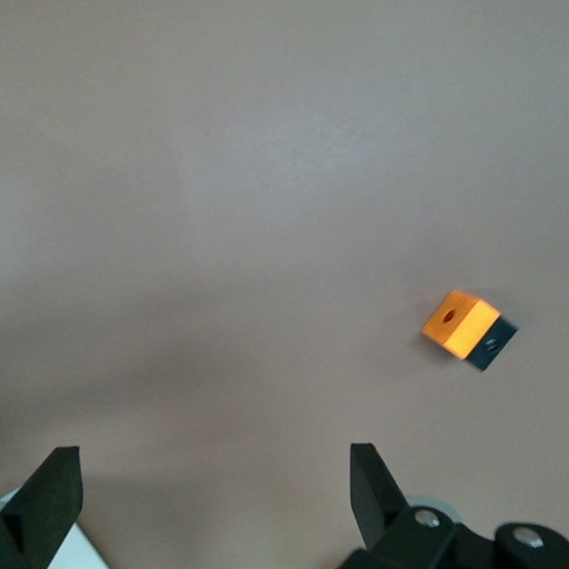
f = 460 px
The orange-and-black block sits 560 mm from the camera.
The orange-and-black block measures 91 mm across.
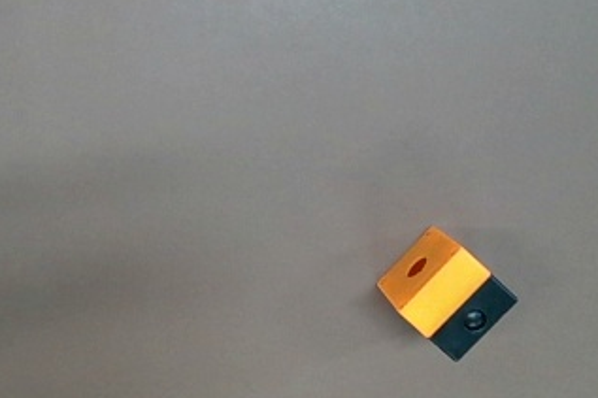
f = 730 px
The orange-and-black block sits 563 mm from the camera.
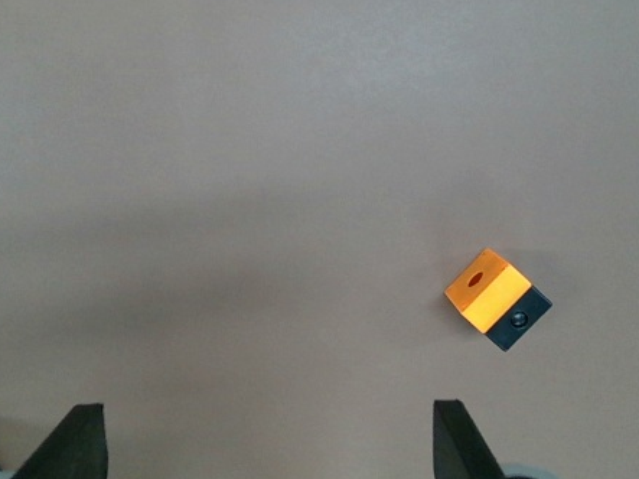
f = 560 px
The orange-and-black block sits 563 mm from the camera.
